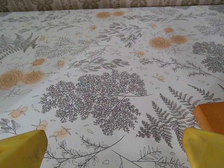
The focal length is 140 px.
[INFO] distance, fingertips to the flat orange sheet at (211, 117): 13 centimetres
